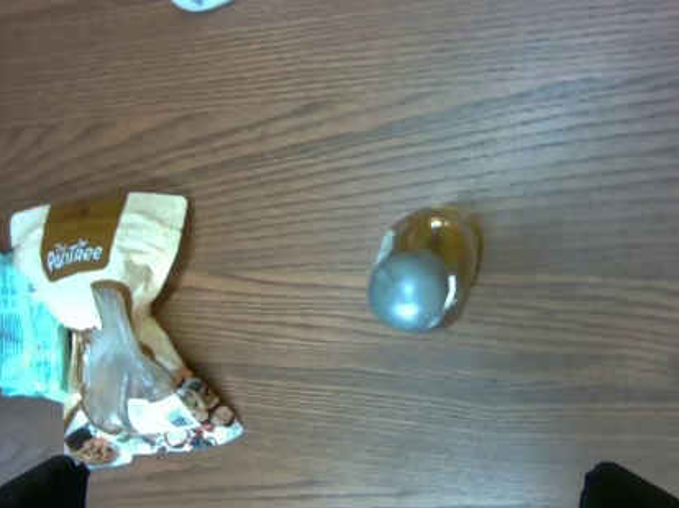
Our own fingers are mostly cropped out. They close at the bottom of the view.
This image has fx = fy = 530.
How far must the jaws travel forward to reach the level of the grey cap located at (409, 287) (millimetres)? About 108mm.
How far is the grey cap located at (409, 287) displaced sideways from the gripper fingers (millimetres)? 22mm to the right to line up with the grey cap located at (409, 287).
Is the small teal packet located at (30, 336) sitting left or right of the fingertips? Left!
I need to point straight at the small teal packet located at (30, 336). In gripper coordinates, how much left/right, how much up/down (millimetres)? The sideways and vertical offset from the gripper's axis to the small teal packet located at (30, 336) is 265mm to the left and 143mm down.
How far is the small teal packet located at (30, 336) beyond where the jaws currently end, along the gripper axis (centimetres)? Looks like 31.0cm.
